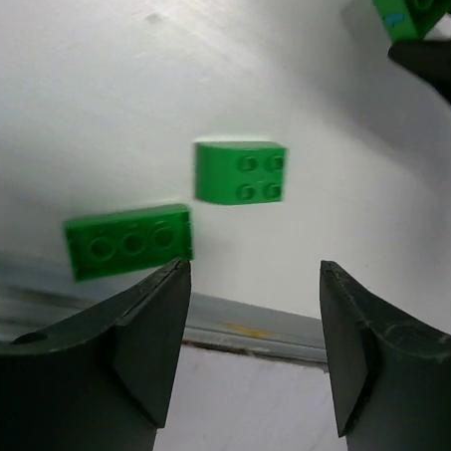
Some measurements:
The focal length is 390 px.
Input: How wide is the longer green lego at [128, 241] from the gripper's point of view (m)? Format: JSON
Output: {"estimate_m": 0.033}
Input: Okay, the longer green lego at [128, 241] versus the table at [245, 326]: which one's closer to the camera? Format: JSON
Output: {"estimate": "longer green lego"}
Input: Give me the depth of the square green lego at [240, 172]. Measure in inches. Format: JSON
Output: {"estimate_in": 8.2}
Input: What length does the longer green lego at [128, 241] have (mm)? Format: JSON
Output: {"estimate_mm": 62}
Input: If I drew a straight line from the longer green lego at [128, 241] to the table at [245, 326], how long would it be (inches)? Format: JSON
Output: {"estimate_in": 4.4}
